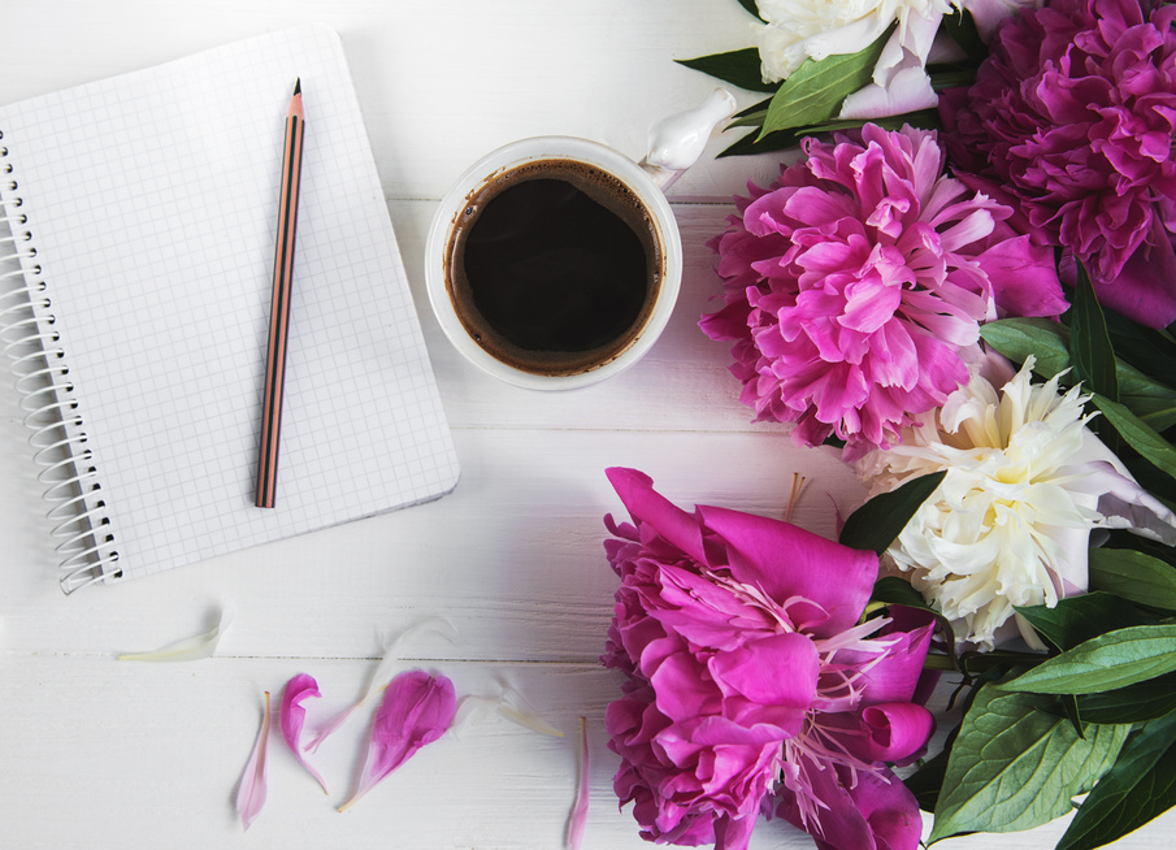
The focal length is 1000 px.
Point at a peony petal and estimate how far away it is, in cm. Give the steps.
Pixel: (792, 564)
Endpoints: (699, 519), (868, 599)
Span in pixels = sqrt((868 - 699)^2 + (599 - 519)^2) = 187 px
Real span: about 6.6 cm
Depth = focal length * real span / span in pixels = 1000 * 6.6 / 187 = 35.3 cm
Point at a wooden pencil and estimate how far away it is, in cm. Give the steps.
Pixel: (280, 302)
Endpoints: (264, 504), (299, 79)
Span in pixels = sqrt((299 - 264)^2 + (504 - 79)^2) = 426 px
Real span: about 18.3 cm
Depth = focal length * real span / span in pixels = 1000 * 18.3 / 426 = 43.0 cm
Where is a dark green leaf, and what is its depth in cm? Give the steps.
Pixel: (1018, 766)
Endpoints: (937, 805), (1124, 727)
Span in pixels = sqrt((1124 - 937)^2 + (805 - 727)^2) = 203 px
Real span: about 7.2 cm
Depth = focal length * real span / span in pixels = 1000 * 7.2 / 203 = 35.5 cm
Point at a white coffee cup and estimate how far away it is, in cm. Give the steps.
Pixel: (615, 165)
Endpoints: (454, 345), (732, 105)
Span in pixels = sqrt((732 - 454)^2 + (345 - 105)^2) = 367 px
Real span: about 15.2 cm
Depth = focal length * real span / span in pixels = 1000 * 15.2 / 367 = 41.4 cm
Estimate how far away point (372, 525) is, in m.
0.448
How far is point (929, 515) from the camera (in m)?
0.353
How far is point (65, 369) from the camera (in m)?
0.438
